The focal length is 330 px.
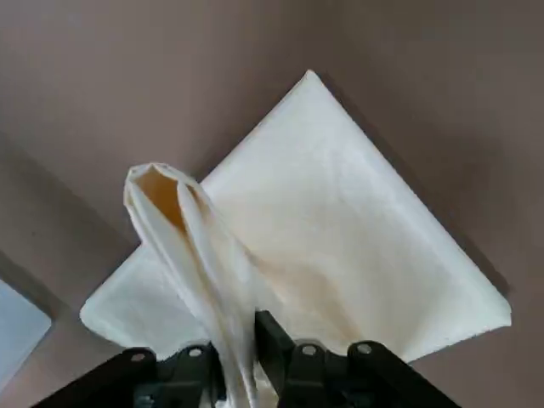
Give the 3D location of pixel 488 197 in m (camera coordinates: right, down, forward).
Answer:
(0.162, -0.006, 0.245)

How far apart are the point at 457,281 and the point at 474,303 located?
26mm

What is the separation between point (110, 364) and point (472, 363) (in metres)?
0.332

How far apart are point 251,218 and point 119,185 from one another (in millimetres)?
133

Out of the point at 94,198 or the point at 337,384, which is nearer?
the point at 337,384

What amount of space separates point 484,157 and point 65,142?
355mm

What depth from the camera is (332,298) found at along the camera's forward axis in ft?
0.990

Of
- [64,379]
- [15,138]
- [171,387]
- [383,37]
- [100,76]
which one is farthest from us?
[64,379]

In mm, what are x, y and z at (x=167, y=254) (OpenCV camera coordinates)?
(-42, 19, 130)

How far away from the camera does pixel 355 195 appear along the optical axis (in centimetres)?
26.4

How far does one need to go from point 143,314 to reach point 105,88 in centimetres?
23.8

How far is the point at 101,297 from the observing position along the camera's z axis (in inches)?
14.31

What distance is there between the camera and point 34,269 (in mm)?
391

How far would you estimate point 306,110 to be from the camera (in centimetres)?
24.4

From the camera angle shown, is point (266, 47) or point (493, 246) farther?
point (493, 246)

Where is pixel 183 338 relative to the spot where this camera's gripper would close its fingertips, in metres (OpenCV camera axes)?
(-0.094, 0.097, 0.217)

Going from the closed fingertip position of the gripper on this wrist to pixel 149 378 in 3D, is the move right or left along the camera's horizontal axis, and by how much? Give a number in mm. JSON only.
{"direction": "left", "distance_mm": 28}

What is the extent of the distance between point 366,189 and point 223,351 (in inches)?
7.22

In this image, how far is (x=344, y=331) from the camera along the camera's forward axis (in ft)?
1.009

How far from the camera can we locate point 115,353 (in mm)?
422

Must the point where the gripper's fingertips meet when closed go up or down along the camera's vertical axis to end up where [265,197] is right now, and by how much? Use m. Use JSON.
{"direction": "up", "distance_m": 0.061}

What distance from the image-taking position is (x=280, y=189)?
0.275 metres

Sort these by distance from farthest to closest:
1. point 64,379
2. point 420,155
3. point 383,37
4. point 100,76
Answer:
point 64,379 → point 100,76 → point 420,155 → point 383,37

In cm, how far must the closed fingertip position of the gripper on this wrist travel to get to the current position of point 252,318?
1.5

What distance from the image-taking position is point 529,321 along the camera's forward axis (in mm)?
280

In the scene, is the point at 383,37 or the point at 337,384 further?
the point at 383,37

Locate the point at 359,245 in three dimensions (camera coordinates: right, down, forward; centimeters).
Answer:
(7.4, 3.4, 28.0)
